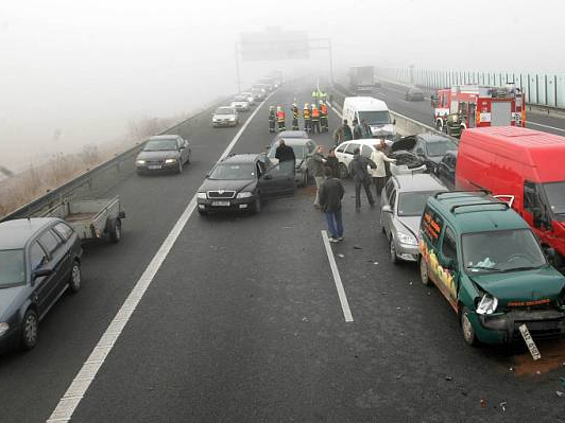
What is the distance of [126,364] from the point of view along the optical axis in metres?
8.63

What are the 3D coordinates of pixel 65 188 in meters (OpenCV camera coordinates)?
(-6.54, -0.71, 19.07)

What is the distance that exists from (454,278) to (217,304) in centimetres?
410

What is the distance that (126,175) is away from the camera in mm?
25416

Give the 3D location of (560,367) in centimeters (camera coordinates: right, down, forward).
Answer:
(358, 202, 768)

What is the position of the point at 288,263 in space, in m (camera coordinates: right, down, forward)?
(0.13, 1.09, 12.88)

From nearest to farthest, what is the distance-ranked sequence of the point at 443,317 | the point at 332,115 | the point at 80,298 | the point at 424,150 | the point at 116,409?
the point at 116,409
the point at 443,317
the point at 80,298
the point at 424,150
the point at 332,115

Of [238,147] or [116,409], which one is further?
[238,147]

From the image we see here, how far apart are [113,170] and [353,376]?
62.2 ft

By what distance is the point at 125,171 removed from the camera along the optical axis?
25914mm

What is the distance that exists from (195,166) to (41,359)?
18150 millimetres

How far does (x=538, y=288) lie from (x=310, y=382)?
3.33 metres

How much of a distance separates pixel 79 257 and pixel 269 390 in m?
6.07

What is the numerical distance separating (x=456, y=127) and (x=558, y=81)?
69.9ft

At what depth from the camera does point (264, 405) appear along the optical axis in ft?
23.9

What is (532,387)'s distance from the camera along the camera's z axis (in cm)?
725

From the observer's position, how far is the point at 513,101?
2892cm

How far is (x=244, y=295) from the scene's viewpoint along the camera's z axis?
11105 mm

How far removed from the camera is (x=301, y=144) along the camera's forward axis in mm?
22746

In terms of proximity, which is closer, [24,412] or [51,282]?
[24,412]

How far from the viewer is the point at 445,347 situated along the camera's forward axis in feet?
27.9

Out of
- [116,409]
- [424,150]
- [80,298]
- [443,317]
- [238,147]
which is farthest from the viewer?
[238,147]
